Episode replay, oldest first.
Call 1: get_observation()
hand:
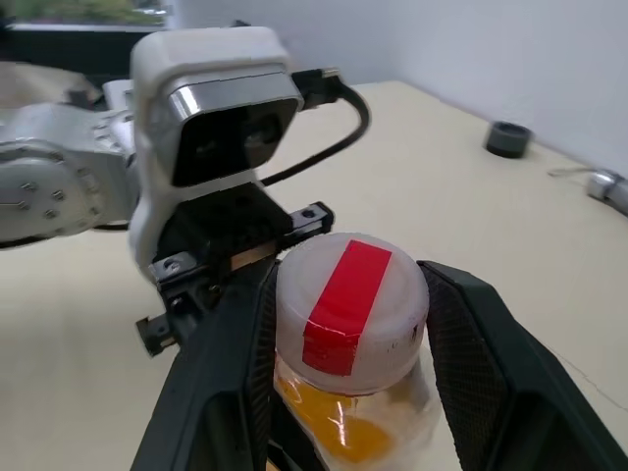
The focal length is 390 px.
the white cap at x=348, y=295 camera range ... 88 millimeters
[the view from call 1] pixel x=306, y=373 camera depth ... 90 millimeters
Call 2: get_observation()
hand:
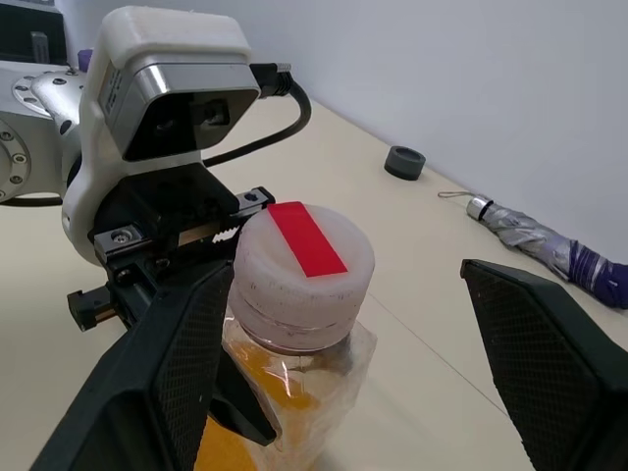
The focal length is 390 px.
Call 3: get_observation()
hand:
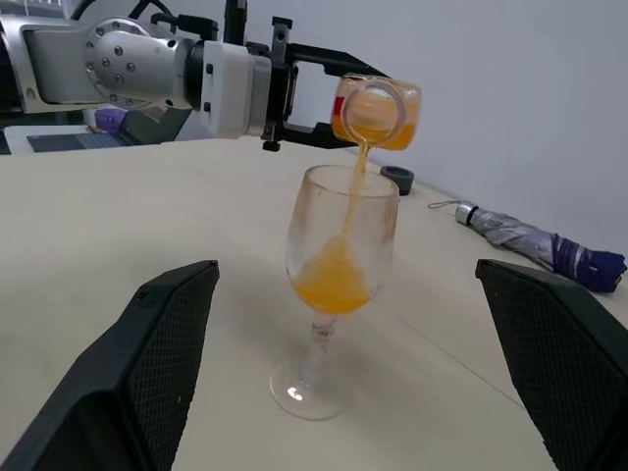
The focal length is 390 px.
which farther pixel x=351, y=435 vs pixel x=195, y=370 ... pixel x=351, y=435
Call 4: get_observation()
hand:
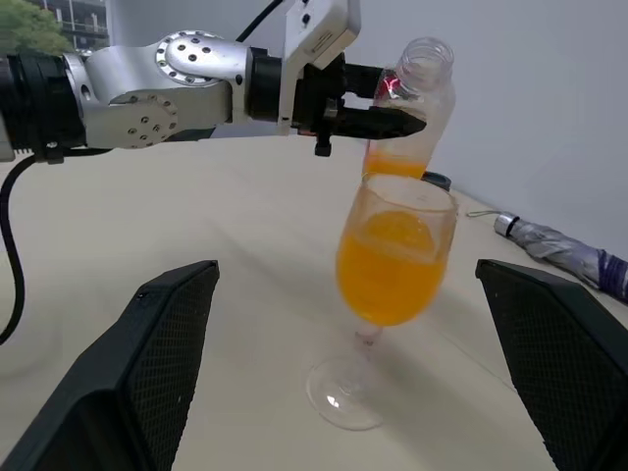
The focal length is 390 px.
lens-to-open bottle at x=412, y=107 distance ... 288 millimeters
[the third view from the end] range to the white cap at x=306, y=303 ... 100 millimeters
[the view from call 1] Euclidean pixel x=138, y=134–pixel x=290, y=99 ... 56 millimeters
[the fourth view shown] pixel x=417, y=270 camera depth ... 217 millimeters
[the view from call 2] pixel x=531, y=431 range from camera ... 73 millimeters
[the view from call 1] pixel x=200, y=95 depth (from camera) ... 111 millimeters
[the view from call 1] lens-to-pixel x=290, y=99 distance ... 124 millimeters
